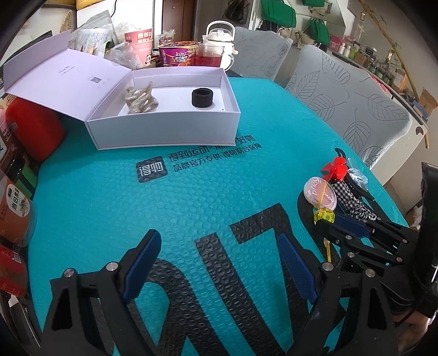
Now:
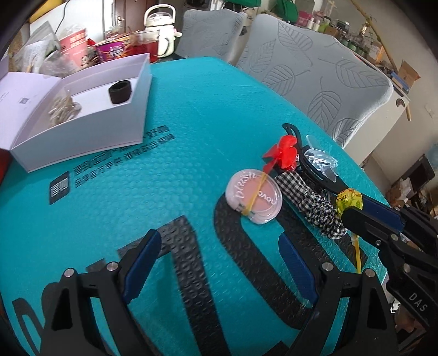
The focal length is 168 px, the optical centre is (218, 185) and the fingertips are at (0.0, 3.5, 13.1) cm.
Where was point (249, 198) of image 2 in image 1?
[319, 196]
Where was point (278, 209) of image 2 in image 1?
[335, 205]
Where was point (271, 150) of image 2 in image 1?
[326, 166]
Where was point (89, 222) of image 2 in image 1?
[199, 202]
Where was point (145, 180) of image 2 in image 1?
[246, 175]
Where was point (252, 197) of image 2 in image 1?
[321, 195]
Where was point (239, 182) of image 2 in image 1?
[313, 184]
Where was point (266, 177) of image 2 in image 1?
[327, 184]
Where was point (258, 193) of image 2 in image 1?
[323, 193]
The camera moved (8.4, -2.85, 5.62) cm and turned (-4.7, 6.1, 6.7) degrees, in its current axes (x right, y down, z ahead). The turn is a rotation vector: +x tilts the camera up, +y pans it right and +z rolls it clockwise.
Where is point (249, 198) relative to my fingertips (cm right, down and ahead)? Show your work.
Match in image 1: (319, 196)
Lens distortion: too large to triangulate
Depth by eye ≈ 14.9 cm
Right of the camera = (x - centre x) · depth / focal length = (249 - 218) · 14.9 / 168 = 2.7 cm
Down from the camera = (y - centre y) · depth / focal length = (198 - 185) · 14.9 / 168 = 1.2 cm
From the fingertips = (right, down, depth) - fingertips = (2.7, 1.2, 14.9) - (0.0, 3.5, 13.1) = (2.7, -2.3, 1.8) cm
Would closing now pinch that exact spot? no
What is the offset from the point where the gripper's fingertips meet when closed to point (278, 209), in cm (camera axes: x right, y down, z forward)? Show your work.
Match in image 1: (335, 205)
Lens distortion: too large to triangulate
Depth by eye ≈ 14.9 cm
Right of the camera ≈ 5.6 cm
Down from the camera ≈ 2.3 cm
From the fingertips = (right, down, depth) - fingertips = (5.6, 2.3, 14.9) - (0.0, 3.5, 13.1) = (5.6, -1.2, 1.8) cm
Would closing now pinch that exact spot? no
